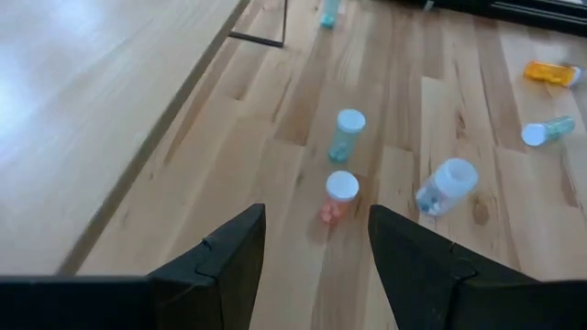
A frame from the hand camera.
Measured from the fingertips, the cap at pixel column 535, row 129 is 38.1 cm away.
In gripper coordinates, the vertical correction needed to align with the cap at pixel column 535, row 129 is 2.3 cm down.
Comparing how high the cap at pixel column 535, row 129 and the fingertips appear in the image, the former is higher.
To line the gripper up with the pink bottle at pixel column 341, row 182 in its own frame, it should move 2.8 cm to the right and 4.2 cm down.
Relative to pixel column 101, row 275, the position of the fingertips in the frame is higher.
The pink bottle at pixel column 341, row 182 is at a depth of 24.9 cm.
